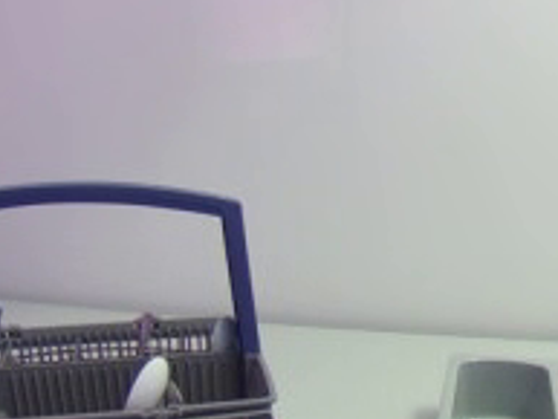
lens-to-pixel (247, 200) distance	84 centimeters
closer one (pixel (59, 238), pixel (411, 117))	Pixel (411, 117)
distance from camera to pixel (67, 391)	34 centimeters
